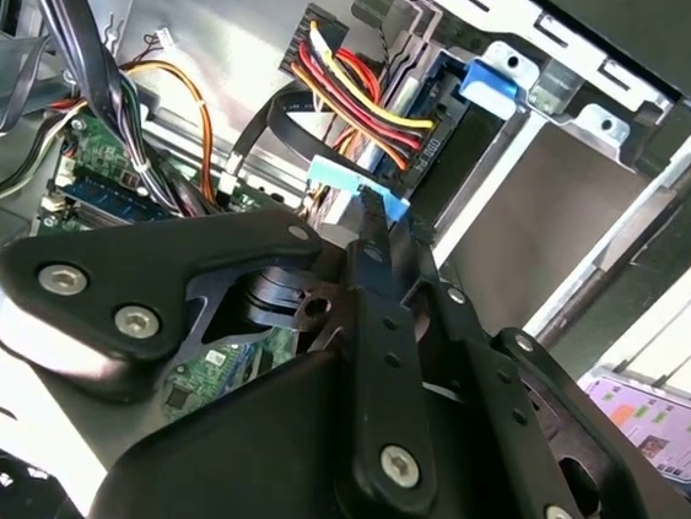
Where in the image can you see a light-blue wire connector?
(357, 180)

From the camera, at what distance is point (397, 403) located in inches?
2.93

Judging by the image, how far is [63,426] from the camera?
6.5 cm

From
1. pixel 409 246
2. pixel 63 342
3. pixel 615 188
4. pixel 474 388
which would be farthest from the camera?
pixel 615 188

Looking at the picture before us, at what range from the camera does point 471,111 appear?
0.495ft

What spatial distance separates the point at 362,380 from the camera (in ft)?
0.249

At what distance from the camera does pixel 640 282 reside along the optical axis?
15.3 cm

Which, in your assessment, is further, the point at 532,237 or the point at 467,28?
the point at 532,237

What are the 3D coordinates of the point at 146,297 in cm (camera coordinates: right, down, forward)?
(-3.0, 0.6, 7.4)

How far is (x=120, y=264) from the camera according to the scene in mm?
78

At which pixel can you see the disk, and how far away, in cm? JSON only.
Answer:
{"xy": [443, 101], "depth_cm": 15.0}

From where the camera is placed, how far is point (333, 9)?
276 mm

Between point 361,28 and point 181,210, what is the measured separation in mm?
145

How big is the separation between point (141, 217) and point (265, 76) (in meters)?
0.114

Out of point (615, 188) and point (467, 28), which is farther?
point (615, 188)

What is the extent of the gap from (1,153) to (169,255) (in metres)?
0.297

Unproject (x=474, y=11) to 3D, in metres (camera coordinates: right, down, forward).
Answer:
(0.033, -0.064, 0.124)

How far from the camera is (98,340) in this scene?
0.212ft

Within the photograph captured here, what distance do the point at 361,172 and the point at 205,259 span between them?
0.082 m
